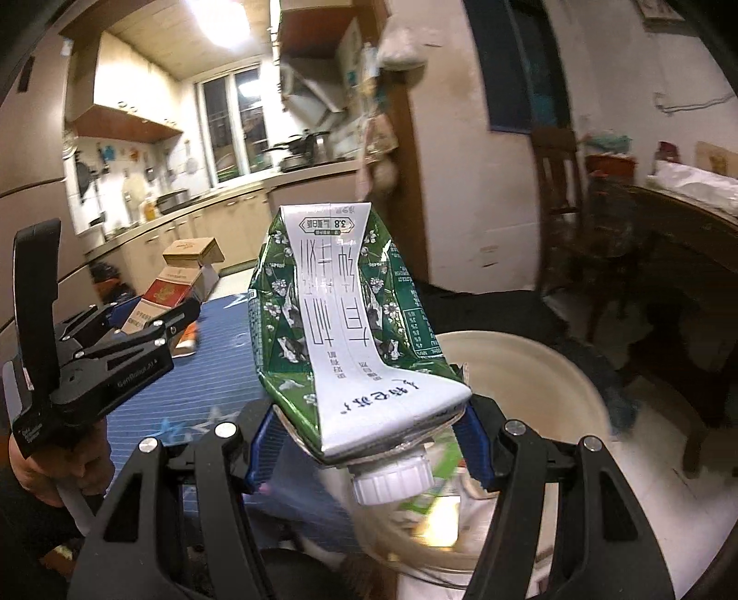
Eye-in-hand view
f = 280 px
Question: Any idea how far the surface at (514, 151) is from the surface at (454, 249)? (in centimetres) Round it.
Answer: The Euclidean distance from the surface at (514, 151) to the surface at (454, 249) measures 55 centimeters.

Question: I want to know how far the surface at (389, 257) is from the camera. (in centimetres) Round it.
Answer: The distance from the camera to the surface at (389, 257) is 13 centimeters.

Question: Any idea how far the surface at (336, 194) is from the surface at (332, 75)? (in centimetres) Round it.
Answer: distance from the surface at (336, 194) to the surface at (332, 75) is roughly 105 centimeters

